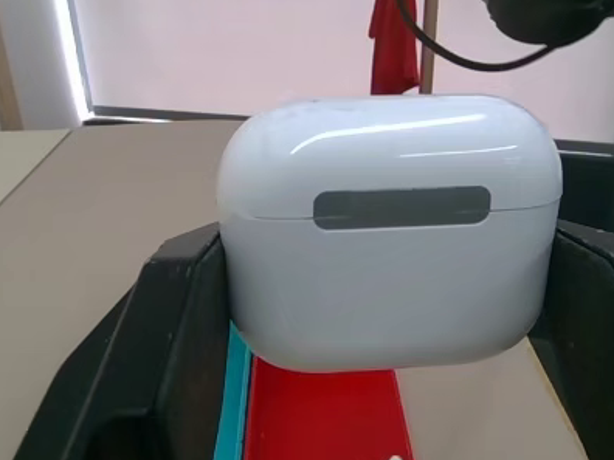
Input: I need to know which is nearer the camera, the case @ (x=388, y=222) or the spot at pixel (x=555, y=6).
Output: the case @ (x=388, y=222)
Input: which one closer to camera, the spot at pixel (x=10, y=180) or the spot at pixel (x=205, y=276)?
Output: the spot at pixel (x=205, y=276)
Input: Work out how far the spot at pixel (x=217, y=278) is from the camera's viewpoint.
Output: 91 mm
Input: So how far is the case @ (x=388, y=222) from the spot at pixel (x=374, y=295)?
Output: 11 mm
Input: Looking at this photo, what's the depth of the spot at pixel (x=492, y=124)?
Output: 83 mm
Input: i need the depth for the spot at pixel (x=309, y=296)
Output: 89 mm
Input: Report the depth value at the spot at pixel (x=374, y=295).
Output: 89 mm
